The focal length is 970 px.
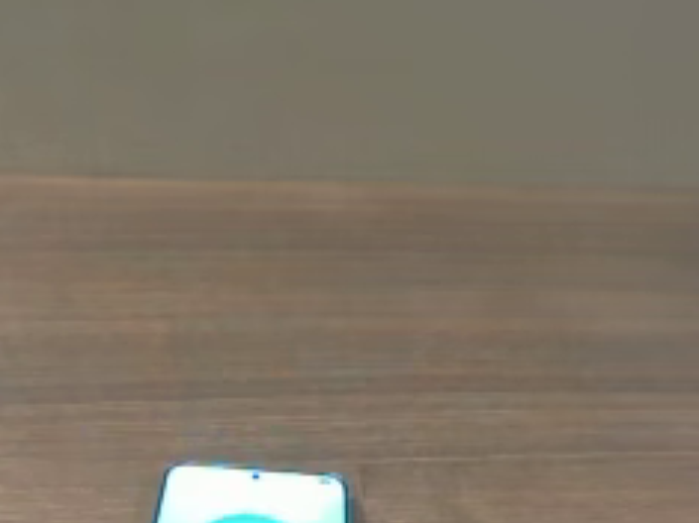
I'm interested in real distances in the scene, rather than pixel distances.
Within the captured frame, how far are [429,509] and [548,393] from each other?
10.4cm

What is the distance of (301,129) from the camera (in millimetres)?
614

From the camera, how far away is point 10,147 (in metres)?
0.589

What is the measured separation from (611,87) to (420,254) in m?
0.182

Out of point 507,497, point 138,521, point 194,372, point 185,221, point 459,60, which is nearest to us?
point 138,521

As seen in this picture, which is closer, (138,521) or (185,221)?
(138,521)

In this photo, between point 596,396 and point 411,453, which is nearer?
point 411,453

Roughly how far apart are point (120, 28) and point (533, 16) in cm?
24.8

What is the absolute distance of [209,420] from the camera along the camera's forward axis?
39.4cm

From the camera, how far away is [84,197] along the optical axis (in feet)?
1.892

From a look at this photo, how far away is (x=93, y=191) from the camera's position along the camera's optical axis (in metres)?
0.582

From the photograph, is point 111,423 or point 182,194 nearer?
point 111,423

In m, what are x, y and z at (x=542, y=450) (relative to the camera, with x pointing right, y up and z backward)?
(0.077, -0.077, -0.403)

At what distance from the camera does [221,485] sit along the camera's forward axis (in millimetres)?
340

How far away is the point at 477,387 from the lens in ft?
1.443

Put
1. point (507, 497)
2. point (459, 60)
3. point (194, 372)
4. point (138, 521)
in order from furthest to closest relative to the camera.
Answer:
point (459, 60)
point (194, 372)
point (507, 497)
point (138, 521)

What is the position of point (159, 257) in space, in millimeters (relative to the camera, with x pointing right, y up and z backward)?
(-104, 2, -515)

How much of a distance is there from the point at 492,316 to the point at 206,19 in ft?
0.799

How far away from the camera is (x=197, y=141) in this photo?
607mm

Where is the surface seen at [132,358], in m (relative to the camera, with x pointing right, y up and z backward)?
(-0.099, -0.044, -0.428)

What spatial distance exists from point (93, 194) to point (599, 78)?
1.058 ft

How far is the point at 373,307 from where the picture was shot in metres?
0.493

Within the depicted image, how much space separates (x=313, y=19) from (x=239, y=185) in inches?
4.39
